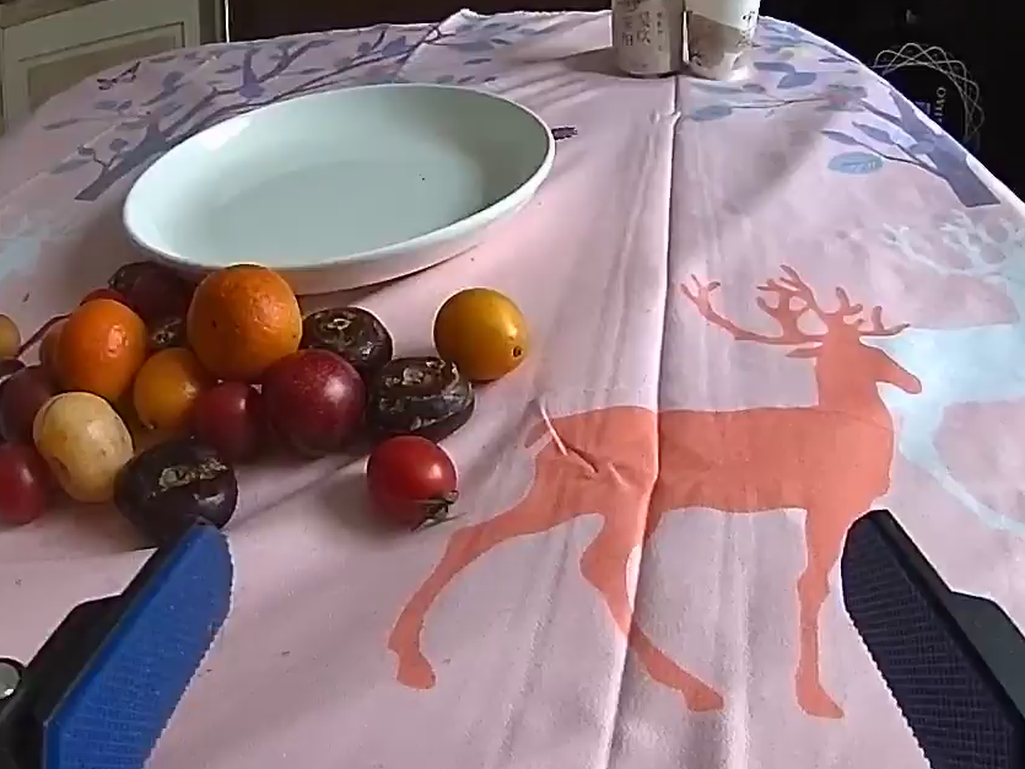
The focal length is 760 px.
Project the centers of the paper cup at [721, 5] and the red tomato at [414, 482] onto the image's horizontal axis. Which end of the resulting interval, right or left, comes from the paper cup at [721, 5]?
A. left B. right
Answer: B. right
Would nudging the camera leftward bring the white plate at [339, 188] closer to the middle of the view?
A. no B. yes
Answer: B. yes
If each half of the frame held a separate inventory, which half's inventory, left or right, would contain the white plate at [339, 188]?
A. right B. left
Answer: B. left
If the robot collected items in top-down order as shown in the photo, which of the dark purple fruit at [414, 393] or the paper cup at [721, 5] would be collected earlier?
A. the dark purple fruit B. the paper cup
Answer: B. the paper cup
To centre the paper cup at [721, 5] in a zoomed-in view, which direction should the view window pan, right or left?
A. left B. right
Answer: B. right
